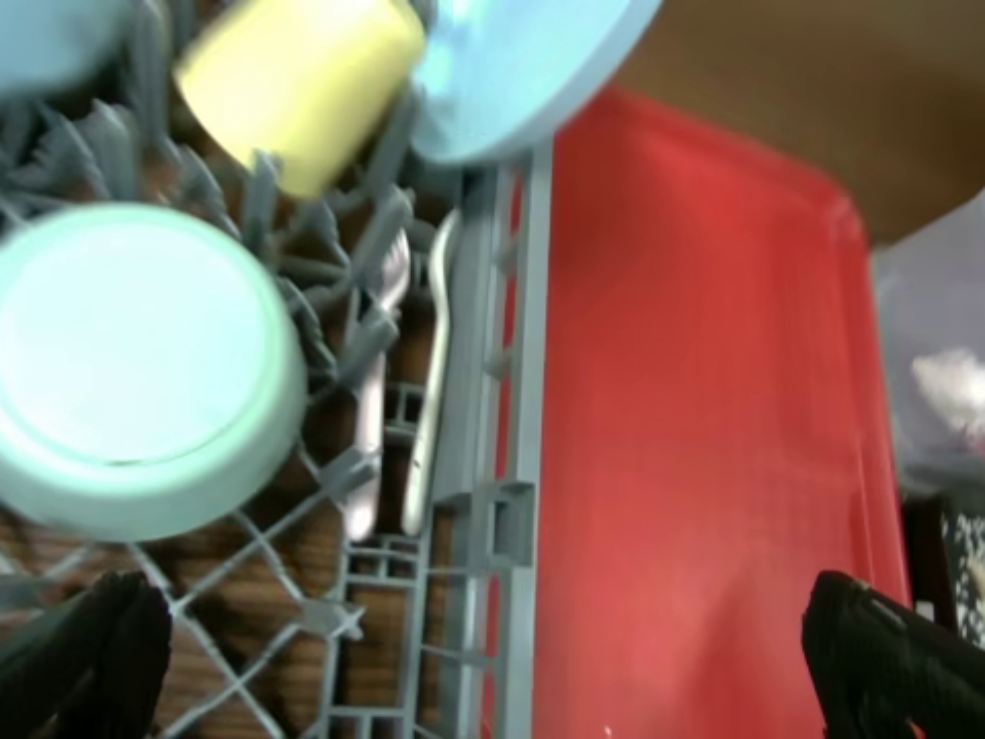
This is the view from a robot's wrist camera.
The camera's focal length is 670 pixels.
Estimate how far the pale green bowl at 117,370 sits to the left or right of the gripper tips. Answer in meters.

Probably 0.11 m to the left.

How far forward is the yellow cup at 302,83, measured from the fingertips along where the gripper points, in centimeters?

21 cm along the approach axis.

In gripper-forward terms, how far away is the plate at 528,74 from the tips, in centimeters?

Around 23 cm forward.

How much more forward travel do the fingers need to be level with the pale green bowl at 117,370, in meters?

The pale green bowl at 117,370: 0.11 m.

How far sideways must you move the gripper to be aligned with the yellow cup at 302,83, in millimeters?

Should be 72 mm to the left.

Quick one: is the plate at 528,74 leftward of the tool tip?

Nope.

